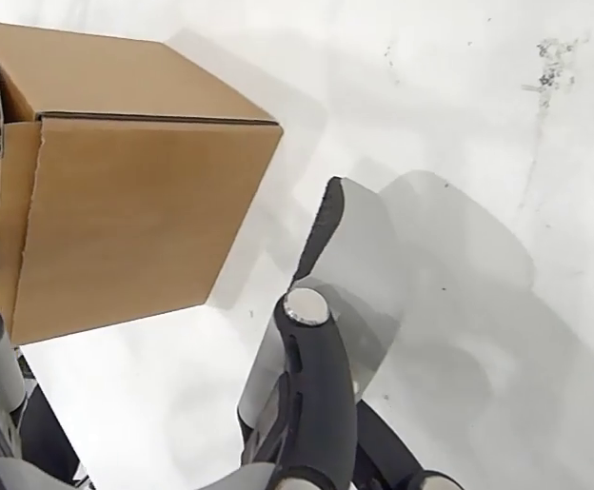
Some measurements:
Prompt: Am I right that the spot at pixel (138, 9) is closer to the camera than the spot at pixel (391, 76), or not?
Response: no

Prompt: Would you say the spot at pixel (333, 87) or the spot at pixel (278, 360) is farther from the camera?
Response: spot at pixel (333, 87)

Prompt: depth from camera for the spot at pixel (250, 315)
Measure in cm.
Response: 17.6

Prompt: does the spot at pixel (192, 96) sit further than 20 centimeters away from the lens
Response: no

